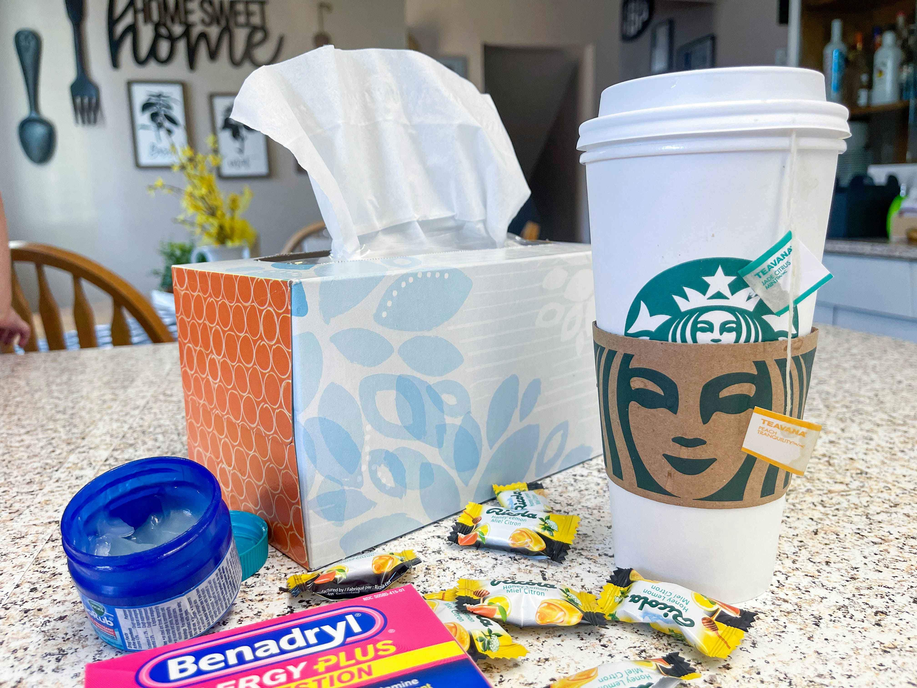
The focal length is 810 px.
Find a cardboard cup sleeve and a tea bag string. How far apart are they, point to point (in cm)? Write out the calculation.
Cardboard cup sleeve: at (695, 416), depth ≈ 27.0 cm
Tea bag string: at (791, 271), depth ≈ 25.8 cm
Offset in the image plane ≈ 5.5 cm
Depth offset = 27.0 - 25.8 = 1.2 cm
Straight-line distance = √(offset in the image plane² + depth offset²) = √(5.5² + 1.2²) = 5.6 cm
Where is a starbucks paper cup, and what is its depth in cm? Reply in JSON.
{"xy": [688, 265], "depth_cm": 26.6}
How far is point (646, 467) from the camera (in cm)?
28.5
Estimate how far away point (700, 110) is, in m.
0.252
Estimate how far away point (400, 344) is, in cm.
33.2
